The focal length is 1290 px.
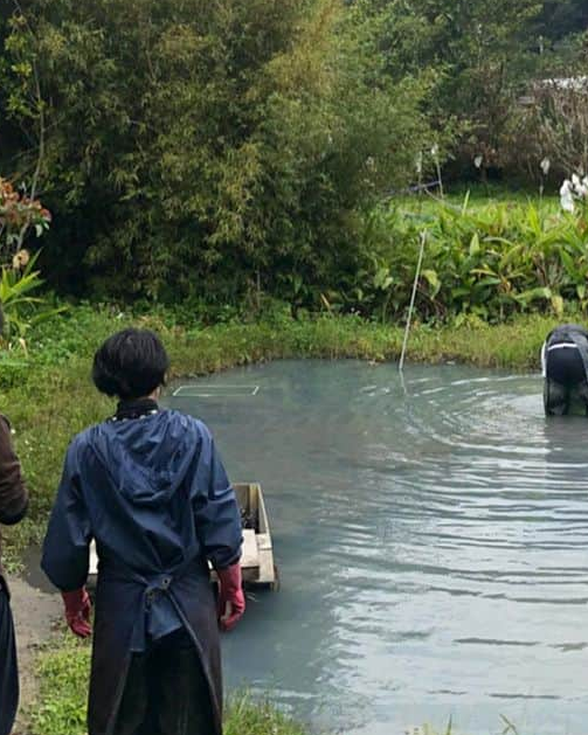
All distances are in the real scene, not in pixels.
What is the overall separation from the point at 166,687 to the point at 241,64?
11.7 meters

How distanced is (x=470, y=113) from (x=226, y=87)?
596 inches

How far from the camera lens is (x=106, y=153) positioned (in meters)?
14.4

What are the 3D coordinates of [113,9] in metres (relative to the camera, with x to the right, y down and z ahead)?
(-2.00, -3.95, 14.02)

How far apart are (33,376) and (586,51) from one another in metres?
19.7

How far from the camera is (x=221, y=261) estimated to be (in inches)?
570

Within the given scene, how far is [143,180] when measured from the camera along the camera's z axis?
14414 millimetres

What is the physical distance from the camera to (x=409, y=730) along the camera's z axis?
5137 mm

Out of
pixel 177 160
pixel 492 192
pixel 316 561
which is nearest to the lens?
pixel 316 561

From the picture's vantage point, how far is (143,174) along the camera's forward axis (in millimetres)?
14429

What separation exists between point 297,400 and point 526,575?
4.92 metres

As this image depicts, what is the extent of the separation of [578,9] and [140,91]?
1137 inches

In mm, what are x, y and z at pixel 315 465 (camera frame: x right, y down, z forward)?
(156, 694, 9435)

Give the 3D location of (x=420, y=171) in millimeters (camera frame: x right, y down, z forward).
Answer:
(1630, -2532, 16461)

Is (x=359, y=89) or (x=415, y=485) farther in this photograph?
(x=359, y=89)

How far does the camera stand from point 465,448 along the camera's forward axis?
976cm

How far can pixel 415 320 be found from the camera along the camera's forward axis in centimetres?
1460

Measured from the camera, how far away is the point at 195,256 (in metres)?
14.6

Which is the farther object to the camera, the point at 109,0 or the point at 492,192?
the point at 492,192

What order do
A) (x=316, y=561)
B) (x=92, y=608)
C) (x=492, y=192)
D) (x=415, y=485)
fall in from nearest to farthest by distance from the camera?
1. (x=92, y=608)
2. (x=316, y=561)
3. (x=415, y=485)
4. (x=492, y=192)

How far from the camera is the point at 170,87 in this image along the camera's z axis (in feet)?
46.0

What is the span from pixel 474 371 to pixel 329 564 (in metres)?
5.72

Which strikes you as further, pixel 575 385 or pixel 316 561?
pixel 575 385
